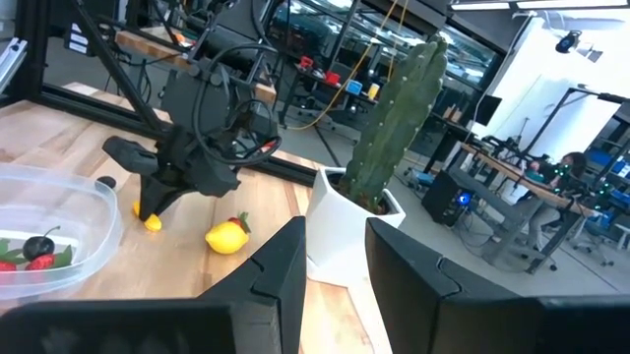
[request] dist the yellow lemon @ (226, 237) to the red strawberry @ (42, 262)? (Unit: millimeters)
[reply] 191 mm.
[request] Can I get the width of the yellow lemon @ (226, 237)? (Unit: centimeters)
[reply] 4.5 cm.
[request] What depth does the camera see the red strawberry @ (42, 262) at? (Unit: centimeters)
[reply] 28.9 cm.
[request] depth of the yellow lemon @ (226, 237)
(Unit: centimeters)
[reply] 42.9 cm.
